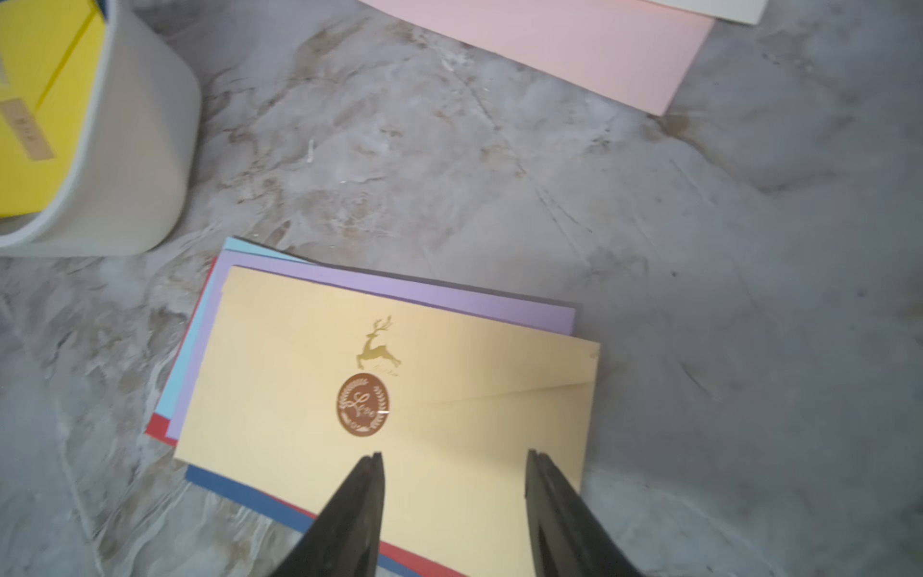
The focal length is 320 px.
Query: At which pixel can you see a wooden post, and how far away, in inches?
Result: Not found
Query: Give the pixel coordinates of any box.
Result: (135, 151)
